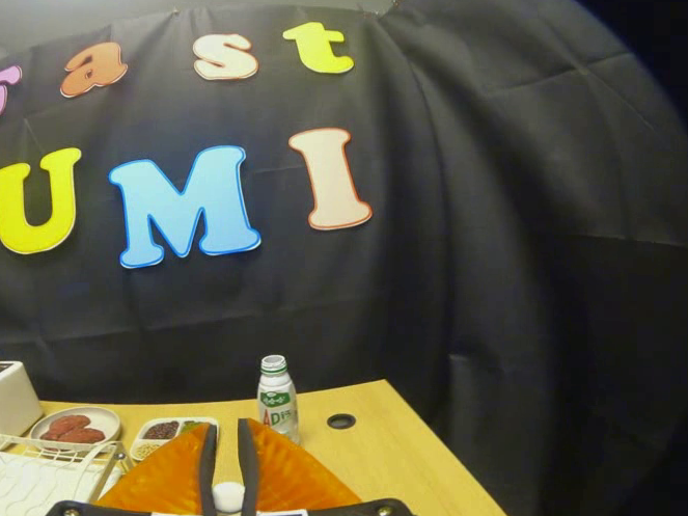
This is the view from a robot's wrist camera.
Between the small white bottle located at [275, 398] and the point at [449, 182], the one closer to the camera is the small white bottle located at [275, 398].
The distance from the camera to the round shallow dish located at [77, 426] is 436 millimeters.
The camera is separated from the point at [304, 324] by 819 millimeters.
